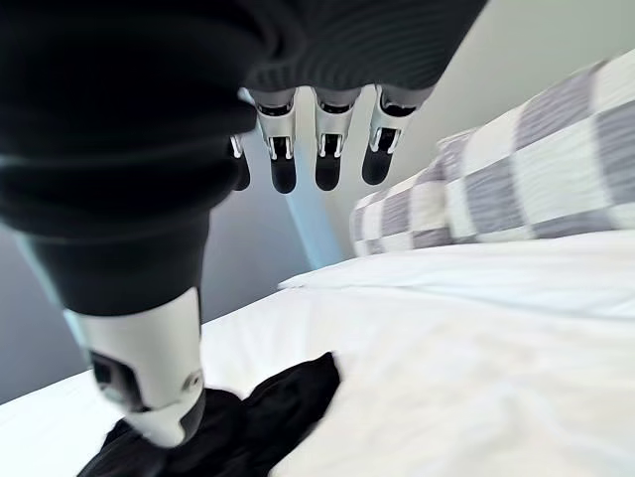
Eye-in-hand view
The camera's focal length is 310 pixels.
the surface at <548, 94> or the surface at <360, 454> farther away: The surface at <548, 94>
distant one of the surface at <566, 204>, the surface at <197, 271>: The surface at <566, 204>
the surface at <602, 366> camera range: 12.3 cm
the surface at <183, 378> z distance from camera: 7.6 cm
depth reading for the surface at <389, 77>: 7.8 cm
